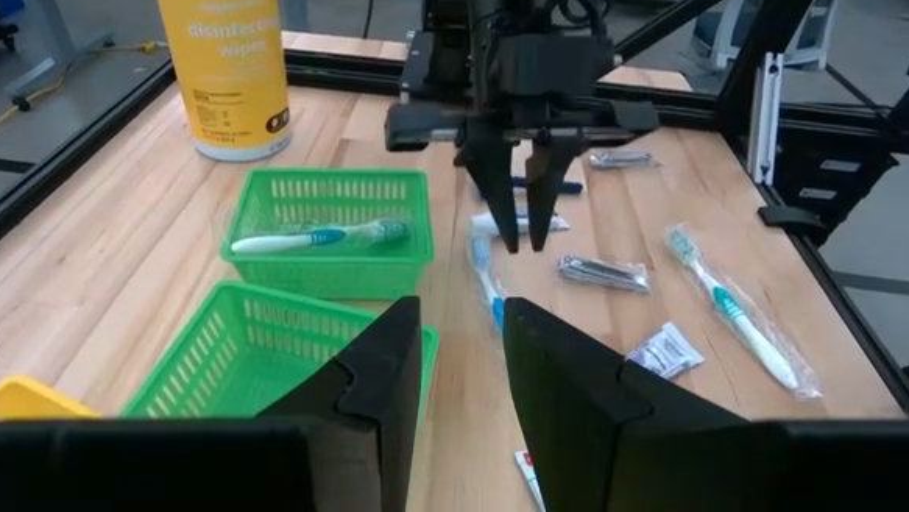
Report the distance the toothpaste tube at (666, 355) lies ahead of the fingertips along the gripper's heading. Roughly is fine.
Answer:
About 22 centimetres
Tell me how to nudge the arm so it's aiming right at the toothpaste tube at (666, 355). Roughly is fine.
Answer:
17 centimetres to the right / 15 centimetres down
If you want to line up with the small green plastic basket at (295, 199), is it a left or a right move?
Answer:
Left
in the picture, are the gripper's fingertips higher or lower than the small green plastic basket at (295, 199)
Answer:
Lower
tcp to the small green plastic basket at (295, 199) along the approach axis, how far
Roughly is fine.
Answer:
About 33 centimetres
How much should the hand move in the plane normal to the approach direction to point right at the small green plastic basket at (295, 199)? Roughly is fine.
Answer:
12 centimetres to the left / 6 centimetres down
